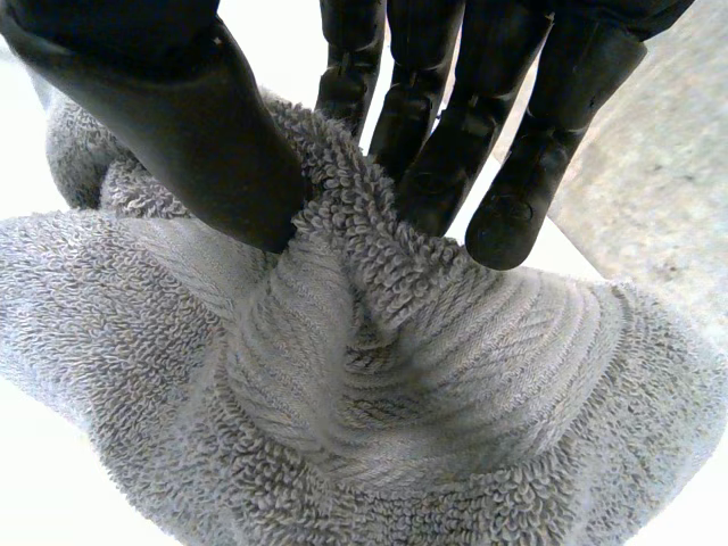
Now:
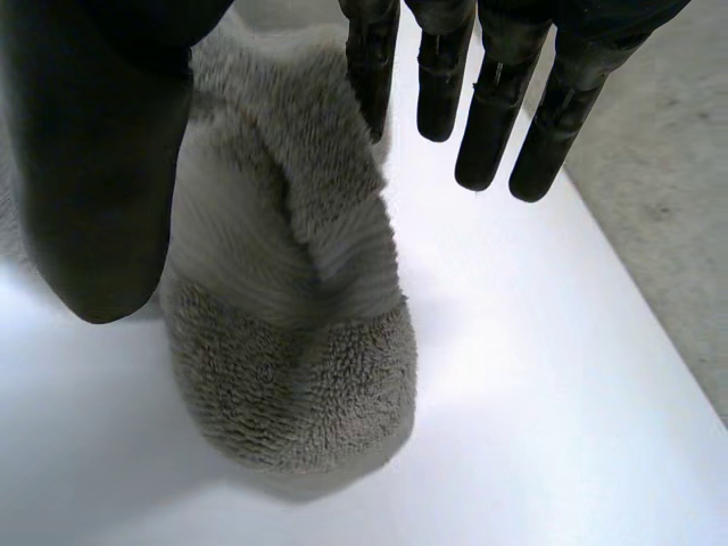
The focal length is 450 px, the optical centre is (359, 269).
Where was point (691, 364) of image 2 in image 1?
out of view
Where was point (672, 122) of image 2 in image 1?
[661, 186]
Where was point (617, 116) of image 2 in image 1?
[607, 184]
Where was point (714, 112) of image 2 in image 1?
[699, 174]
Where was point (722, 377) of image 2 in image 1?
out of view
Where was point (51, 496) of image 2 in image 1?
out of view
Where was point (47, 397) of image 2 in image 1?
out of view
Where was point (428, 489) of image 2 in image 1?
out of view
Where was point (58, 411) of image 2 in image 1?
out of view
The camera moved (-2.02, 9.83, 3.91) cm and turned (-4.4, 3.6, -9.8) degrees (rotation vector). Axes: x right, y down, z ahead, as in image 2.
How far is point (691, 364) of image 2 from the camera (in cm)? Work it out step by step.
Match in image 1: out of view, so can't triangulate
Depth ~ 56.7 cm
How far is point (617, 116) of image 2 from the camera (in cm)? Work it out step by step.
Match in image 1: (607, 184)
Lens distortion: small
With the camera's turn undone = (607, 184) rotated by (4.4, -3.6, 9.8) degrees = (588, 192)
Shift in y = 192 - 116 = 76 px
Pixels from centre = 192 - 269 = -77 px
Depth = (focal length * move down - pixels from centre * move ahead) / shift = (450 * 9.83 - (-77) * 3.91) / 76 = (4423.5 - (-301.07)) / 76 = 4724.57 / 76 = 62.2 cm
